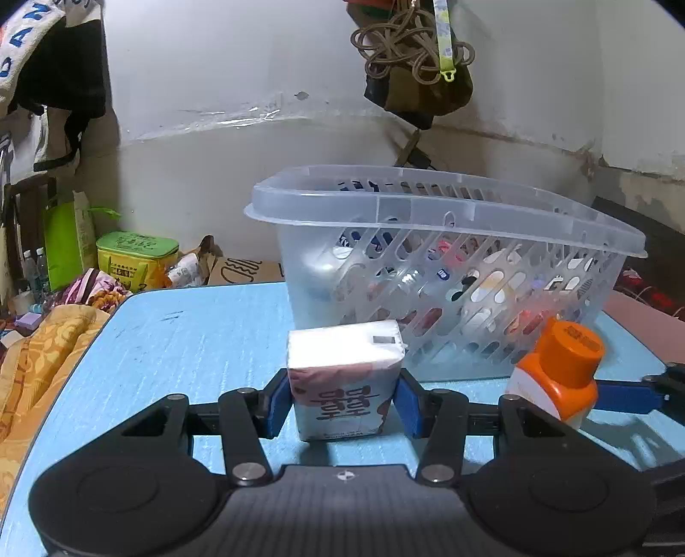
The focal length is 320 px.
can see the blue table - Yes
the green tin distance to camera - 797mm
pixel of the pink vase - No pink vase visible
